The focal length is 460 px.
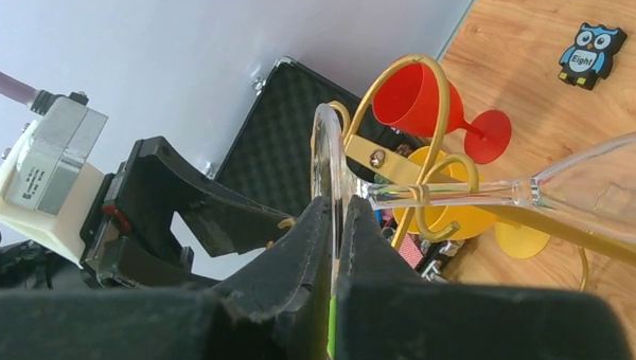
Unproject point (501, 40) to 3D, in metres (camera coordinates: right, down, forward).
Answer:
(0.258, -0.195, 0.608)

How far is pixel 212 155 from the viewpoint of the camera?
0.775 meters

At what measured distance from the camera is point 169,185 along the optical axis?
11.59 inches

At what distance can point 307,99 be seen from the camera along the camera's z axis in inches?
27.64

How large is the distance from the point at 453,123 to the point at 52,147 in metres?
0.418

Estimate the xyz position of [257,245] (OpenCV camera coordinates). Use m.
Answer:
(-0.042, 0.045, 0.325)

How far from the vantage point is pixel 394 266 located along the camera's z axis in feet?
0.292

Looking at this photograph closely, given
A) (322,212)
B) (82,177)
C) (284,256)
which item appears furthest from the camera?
(82,177)

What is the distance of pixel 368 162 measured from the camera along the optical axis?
22.7 cm

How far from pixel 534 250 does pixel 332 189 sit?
0.423m

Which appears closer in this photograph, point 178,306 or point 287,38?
point 178,306

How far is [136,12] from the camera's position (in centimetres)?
62.4

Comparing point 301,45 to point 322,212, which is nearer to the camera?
point 322,212

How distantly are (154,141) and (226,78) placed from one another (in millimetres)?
443

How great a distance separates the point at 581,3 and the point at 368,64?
0.345m

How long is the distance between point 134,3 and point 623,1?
609mm

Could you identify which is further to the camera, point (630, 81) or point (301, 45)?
point (301, 45)

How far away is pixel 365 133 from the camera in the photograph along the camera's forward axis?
2.365 feet

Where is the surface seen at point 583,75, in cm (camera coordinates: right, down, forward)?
(29.2, -11.4, 47.1)

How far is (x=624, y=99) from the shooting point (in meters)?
0.443

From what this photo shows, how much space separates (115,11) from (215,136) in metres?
0.235

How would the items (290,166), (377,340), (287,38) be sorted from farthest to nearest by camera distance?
(290,166), (287,38), (377,340)

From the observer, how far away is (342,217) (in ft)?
0.411
